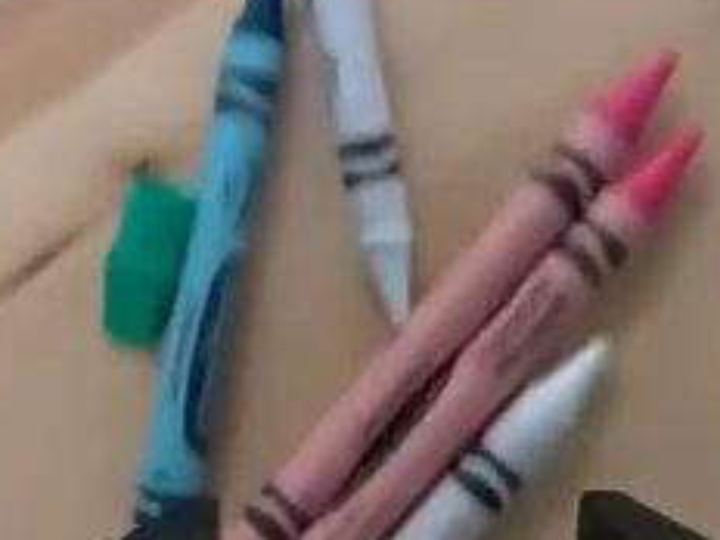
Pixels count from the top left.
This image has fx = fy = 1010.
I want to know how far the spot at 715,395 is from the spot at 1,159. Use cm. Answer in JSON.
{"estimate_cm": 11.2}
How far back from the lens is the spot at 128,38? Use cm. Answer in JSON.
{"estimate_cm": 15.7}
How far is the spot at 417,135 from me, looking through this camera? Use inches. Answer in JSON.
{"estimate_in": 5.8}
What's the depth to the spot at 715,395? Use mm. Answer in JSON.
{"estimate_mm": 138}
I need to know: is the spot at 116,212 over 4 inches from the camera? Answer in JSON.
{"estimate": true}
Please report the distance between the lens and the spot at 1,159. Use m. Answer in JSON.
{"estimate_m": 0.158}
